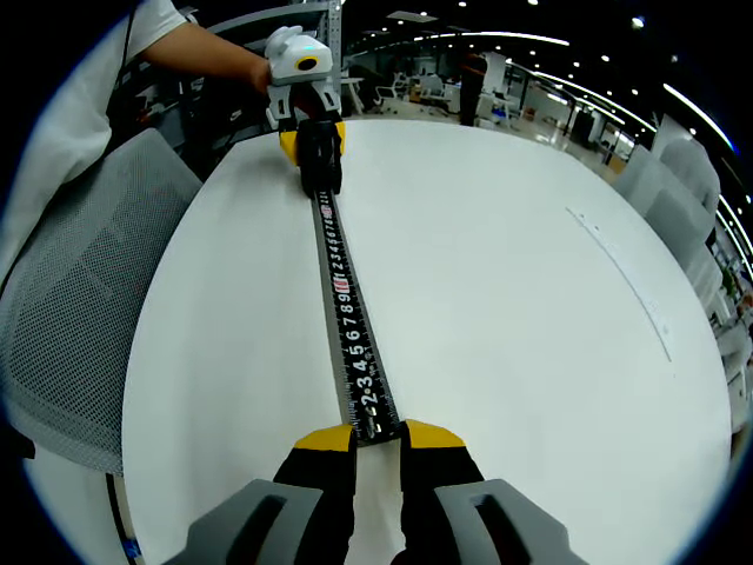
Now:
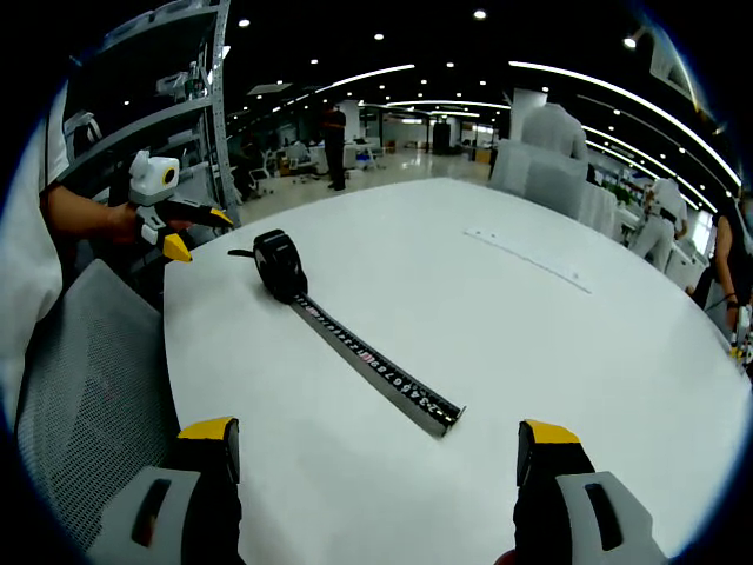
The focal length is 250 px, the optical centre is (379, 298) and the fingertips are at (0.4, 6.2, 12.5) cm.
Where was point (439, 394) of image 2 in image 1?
[389, 386]
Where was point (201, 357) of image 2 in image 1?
[205, 232]
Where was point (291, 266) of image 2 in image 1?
[327, 159]
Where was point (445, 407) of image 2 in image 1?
[384, 408]
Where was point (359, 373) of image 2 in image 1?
[323, 301]
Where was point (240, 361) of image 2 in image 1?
[229, 245]
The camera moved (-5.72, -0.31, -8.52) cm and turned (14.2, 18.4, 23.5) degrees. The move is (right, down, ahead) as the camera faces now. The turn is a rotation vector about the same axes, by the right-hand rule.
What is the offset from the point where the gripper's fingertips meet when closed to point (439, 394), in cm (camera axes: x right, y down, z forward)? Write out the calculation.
Same point in image 1: (389, 386)
Lens distortion: small
Without the rotation = (389, 386) rotated by (-14.2, -18.4, -23.5) degrees = (359, 469)
Shift in x = 359 - 439 = -80 px
Pixels from centre = 359 - 379 = -20 px
Depth = (focal length * move right - pixels from centre * move ahead) / shift = (250 * (-5.72) - (-20) * (-8.52)) / (-80) = (-1430 - 170.4) / (-80) = -1600.4 / (-80) = 20.0 cm
Right of the camera ≈ 5.2 cm
Down from the camera ≈ 8.3 cm
From the fingertips = (right, down, depth) - fingertips = (5.2, 8.3, 20.0) - (0.4, 6.2, 12.5) = (4.8, 2.1, 7.5) cm
Would closing now pinch that exact spot? no
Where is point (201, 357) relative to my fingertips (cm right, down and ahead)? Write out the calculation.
Same point in image 1: (205, 232)
Lens distortion: too large to triangulate
Depth ≈ 24.2 cm
Right of the camera ≈ -21.7 cm
Down from the camera ≈ 7.2 cm
From the fingertips = (right, down, depth) - fingertips = (-21.7, 7.2, 24.2) - (0.4, 6.2, 12.5) = (-22.1, 1.0, 11.7) cm
Would closing now pinch that exact spot? no
